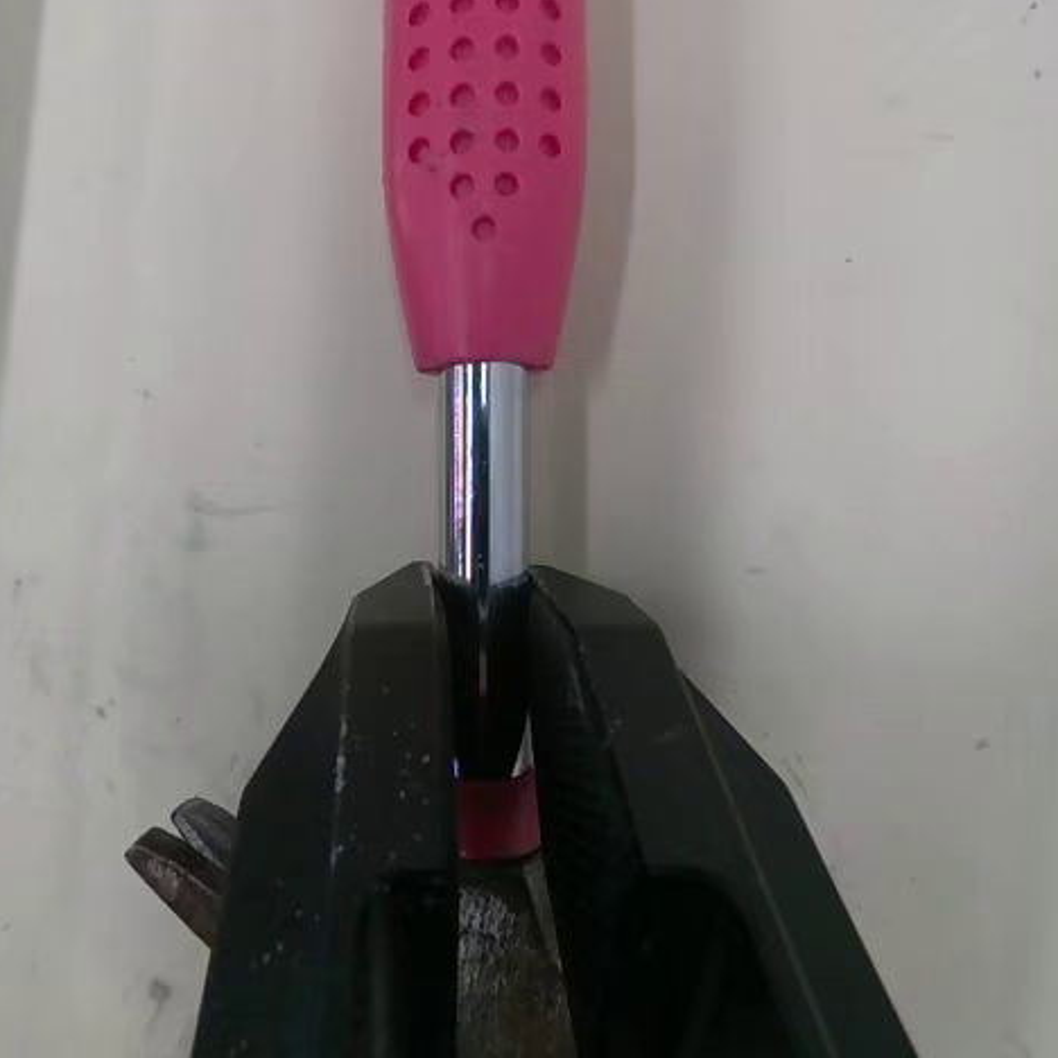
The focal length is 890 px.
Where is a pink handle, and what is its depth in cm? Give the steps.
Pixel: (484, 154)
Edge pixels: (385, 171), (584, 171)
Apparent size = 584 − 385 = 199 px
True size ≈ 2.1 cm
Depth = focal length × true size / apparent size = 890 × 2.1 / 199 = 9.4 cm
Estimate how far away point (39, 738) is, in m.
0.12
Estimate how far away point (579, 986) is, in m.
0.07
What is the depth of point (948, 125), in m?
0.09
